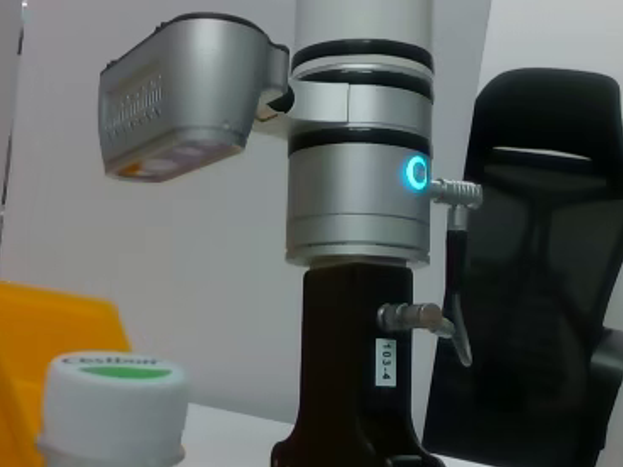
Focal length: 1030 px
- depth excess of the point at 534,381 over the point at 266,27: 1.3 m
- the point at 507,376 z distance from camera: 2.2 m
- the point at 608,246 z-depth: 2.2 m
